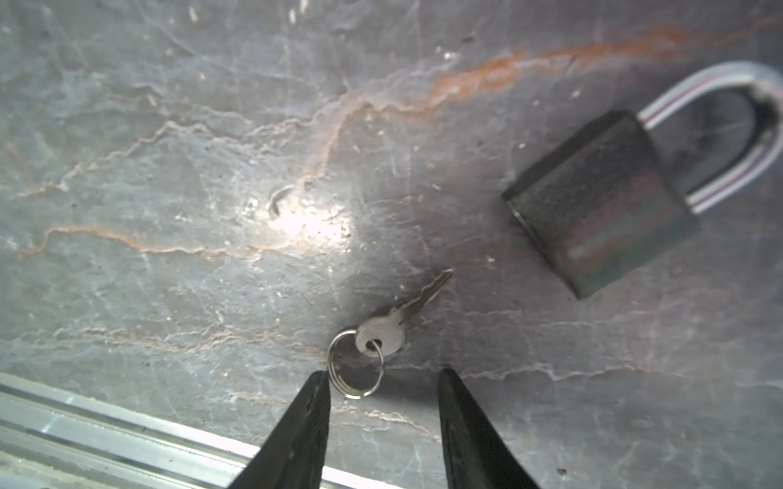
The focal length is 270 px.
Query: Which is more near to the fingers, the black padlock or the silver key? Format: JSON
Result: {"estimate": "silver key"}
